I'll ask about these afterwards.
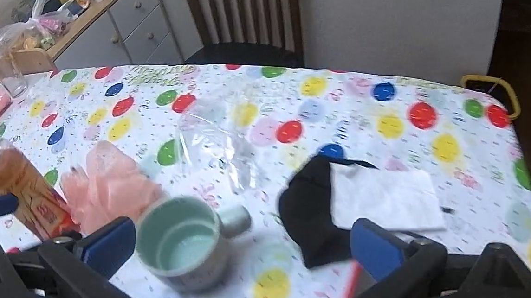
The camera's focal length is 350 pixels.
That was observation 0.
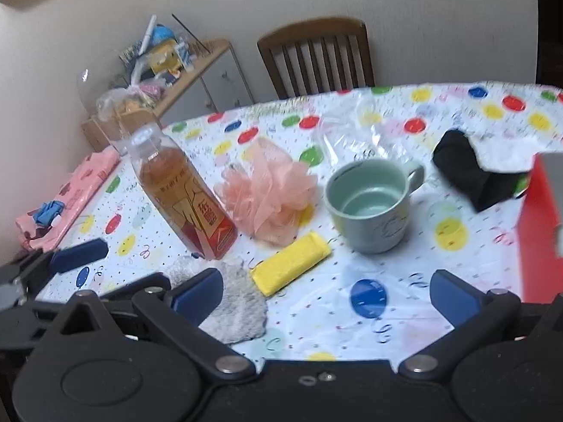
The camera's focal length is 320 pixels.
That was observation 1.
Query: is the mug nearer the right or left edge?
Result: Right.
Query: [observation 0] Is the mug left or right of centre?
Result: Left.
